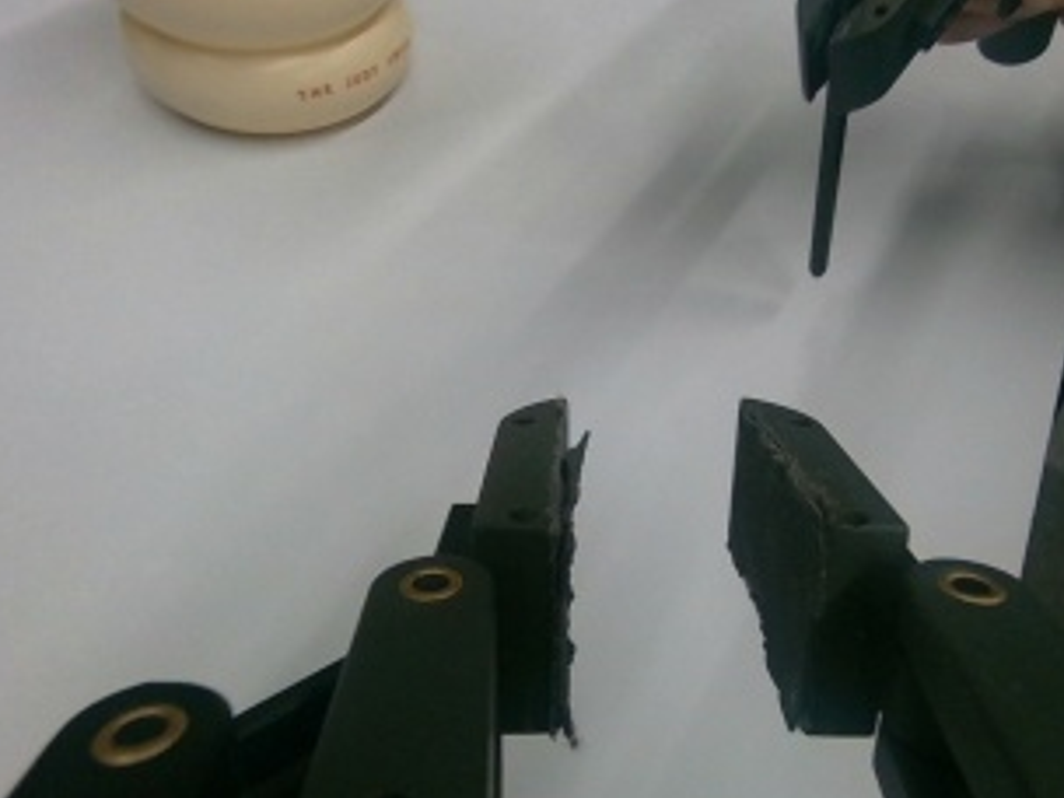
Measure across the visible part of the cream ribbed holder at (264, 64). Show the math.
Actual size: about 9.5 cm
Edges: (131, 64), (407, 64)
Apparent size = 407 - 131 = 276 px
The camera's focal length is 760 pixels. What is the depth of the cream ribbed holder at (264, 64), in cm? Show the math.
Distance = focal length * actual size / apparent size = 760 * 9.5 / 276 = 26.2 cm
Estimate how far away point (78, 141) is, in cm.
26.6
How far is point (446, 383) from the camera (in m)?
0.229
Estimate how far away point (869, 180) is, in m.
0.306
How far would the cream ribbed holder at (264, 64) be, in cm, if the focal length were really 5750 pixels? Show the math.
Distance = focal length * actual size / apparent size = 5750 * 9.5 / 276 = 197.9 cm
